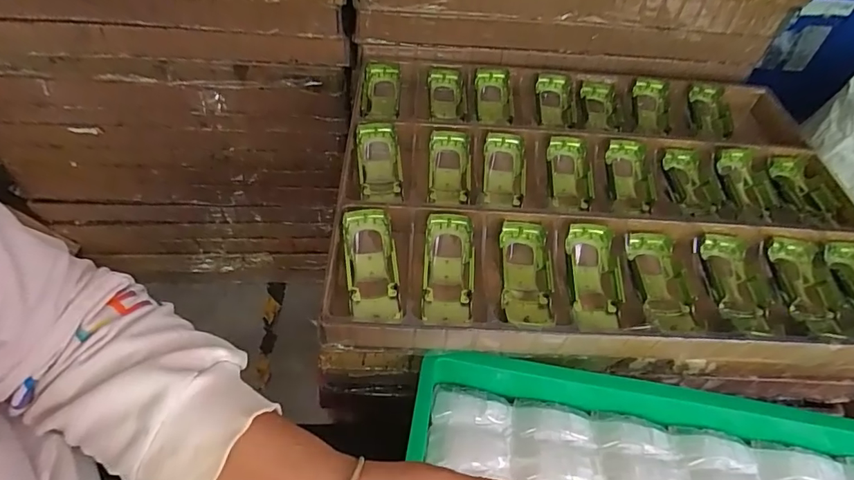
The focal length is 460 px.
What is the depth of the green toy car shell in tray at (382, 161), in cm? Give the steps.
Edge pixels: (376, 122), (382, 201)
Physical size ~ 10.2 cm
Size in pixels = sqrt((382 - 376)**2 + (201 - 122)**2) = 79 px
Depth = focal length * physical size / size in pixels = 460 * 10.2 / 79 = 59.4 cm
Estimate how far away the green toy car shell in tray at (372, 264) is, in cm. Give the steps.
Edge pixels: (366, 208), (376, 321)
Physical size ~ 12.3 cm
Size in pixels = sqrt((376 - 366)**2 + (321 - 208)**2) = 113 px
Depth = focal length * physical size / size in pixels = 460 * 12.3 / 113 = 50.1 cm
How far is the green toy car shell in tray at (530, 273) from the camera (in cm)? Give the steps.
Edge pixels: (524, 222), (526, 325)
Physical size ~ 11.3 cm
Size in pixels = sqrt((526 - 524)**2 + (325 - 222)**2) = 103 px
Depth = focal length * physical size / size in pixels = 460 * 11.3 / 103 = 50.5 cm
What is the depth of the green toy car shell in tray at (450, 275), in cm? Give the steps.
Edge pixels: (451, 214), (446, 324)
Physical size ~ 12.1 cm
Size in pixels = sqrt((451 - 446)**2 + (324 - 214)**2) = 110 px
Depth = focal length * physical size / size in pixels = 460 * 12.1 / 110 = 50.6 cm
